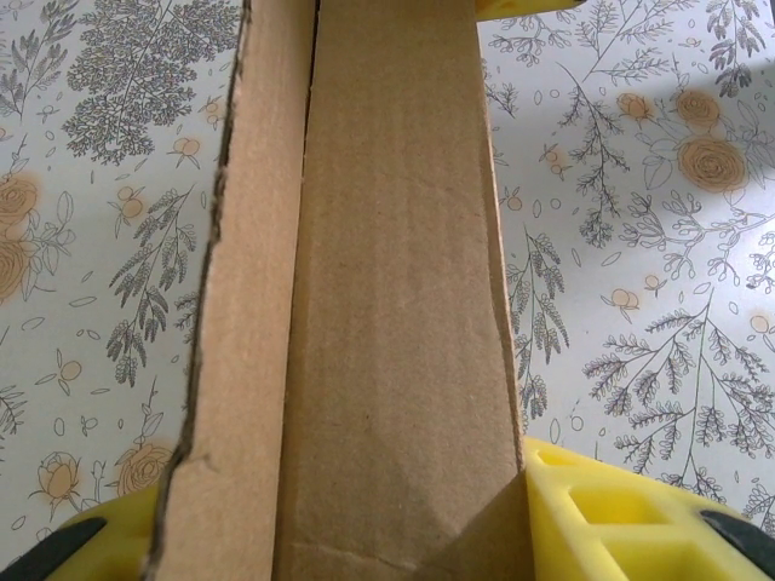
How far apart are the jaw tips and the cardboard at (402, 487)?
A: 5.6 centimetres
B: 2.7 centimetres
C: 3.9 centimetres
B
